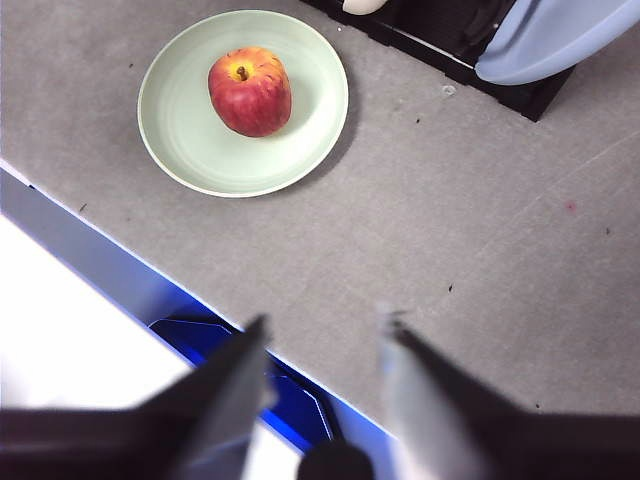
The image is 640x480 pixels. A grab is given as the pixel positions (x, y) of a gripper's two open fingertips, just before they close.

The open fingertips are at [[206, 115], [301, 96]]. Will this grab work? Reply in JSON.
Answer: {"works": true}

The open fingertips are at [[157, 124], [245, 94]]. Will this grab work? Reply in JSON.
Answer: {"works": false, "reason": "finger_hits_object"}

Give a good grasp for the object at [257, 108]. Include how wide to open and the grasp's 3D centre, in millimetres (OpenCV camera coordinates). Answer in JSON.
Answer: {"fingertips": [[203, 111], [299, 79]], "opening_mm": 90, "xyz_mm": [-68, -128, 404]}

